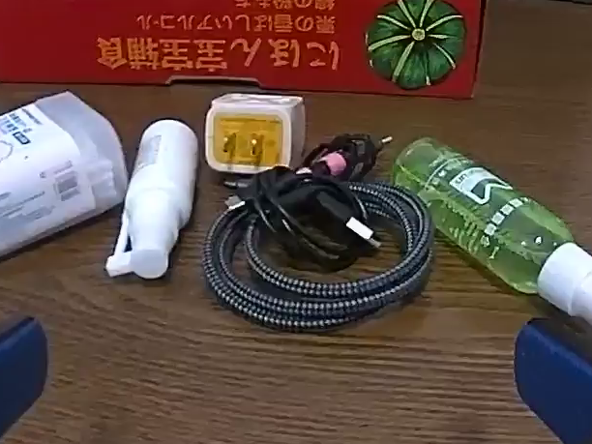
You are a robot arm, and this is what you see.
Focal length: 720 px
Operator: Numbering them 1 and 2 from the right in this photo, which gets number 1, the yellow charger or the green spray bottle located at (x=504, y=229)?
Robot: The green spray bottle
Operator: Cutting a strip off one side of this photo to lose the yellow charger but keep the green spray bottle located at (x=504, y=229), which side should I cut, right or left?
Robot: Left
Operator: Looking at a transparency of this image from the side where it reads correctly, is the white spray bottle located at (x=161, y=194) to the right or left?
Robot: Left
